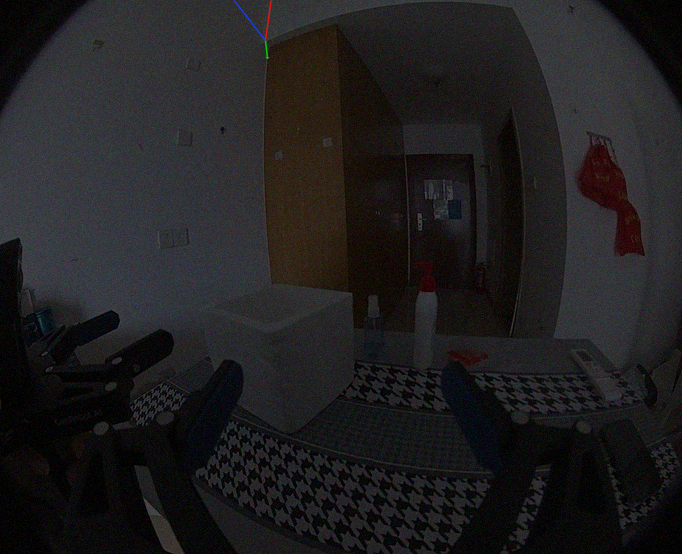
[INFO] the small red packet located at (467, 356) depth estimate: 0.442 m
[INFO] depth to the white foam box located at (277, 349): 0.277 m
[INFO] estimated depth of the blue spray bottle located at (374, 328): 0.505 m
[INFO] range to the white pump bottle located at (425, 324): 0.434 m
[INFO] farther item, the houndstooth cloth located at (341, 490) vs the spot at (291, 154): the spot at (291, 154)
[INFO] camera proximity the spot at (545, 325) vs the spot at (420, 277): the spot at (545, 325)
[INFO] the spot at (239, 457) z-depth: 0.265 m
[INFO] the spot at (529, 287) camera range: 1.557 m
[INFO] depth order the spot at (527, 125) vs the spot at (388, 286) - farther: the spot at (388, 286)
